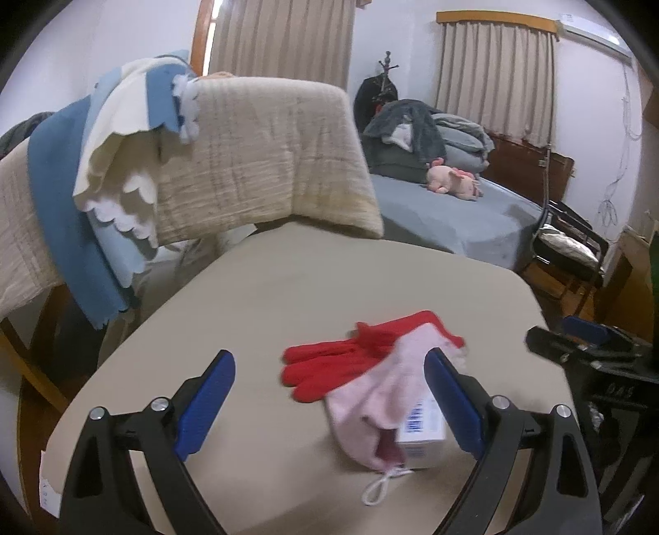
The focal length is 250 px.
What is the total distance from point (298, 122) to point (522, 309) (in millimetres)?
506

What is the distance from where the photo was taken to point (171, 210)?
0.338m

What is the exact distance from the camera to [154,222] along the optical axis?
271 mm

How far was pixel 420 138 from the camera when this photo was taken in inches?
47.11

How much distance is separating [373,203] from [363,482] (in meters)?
0.438

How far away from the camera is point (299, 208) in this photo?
1.576 ft

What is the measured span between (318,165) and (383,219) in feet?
1.500

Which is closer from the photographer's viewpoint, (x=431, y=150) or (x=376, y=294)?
(x=376, y=294)

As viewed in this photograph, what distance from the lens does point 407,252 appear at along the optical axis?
457mm

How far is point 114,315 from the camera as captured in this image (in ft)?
0.854

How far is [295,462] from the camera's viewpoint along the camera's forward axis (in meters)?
0.159

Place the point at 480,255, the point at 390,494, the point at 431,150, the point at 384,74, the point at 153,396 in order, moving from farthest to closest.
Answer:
the point at 384,74 > the point at 431,150 > the point at 480,255 > the point at 153,396 > the point at 390,494

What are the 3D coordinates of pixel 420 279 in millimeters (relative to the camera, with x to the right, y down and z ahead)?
(145, -2, 387)

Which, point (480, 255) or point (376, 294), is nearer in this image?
point (376, 294)

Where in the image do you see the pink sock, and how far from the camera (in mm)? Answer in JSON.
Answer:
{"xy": [370, 407], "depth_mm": 152}

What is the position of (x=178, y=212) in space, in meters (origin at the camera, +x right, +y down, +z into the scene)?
(-0.245, -0.110, 0.348)

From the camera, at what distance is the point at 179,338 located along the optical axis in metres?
0.245

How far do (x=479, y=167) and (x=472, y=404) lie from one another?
158.4 centimetres

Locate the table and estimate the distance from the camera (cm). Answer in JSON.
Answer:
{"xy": [288, 288], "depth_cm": 33.9}
